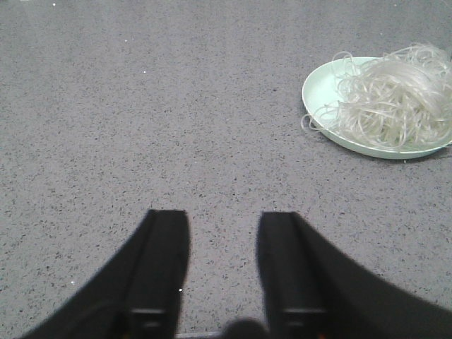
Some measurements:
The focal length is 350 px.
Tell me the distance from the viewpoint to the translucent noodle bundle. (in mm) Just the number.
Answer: 355
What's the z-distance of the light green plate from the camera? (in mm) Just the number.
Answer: 449
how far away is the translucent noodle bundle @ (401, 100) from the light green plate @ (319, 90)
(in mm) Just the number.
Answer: 114
